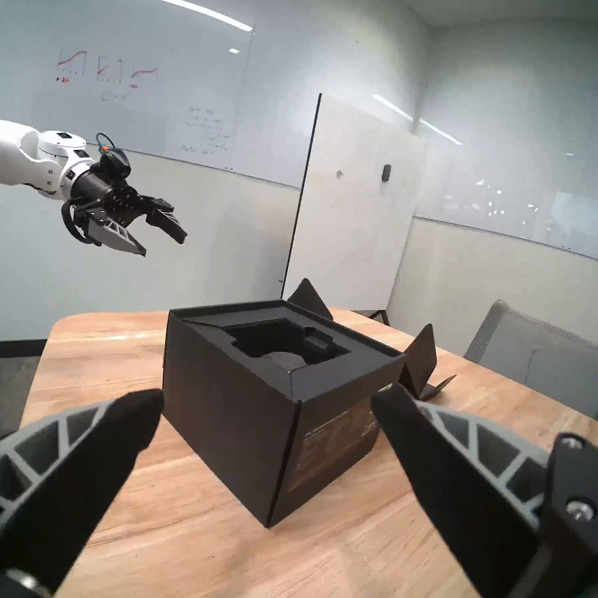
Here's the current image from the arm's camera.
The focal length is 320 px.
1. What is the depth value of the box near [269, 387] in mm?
277 mm.
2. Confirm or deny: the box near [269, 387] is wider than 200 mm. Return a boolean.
True
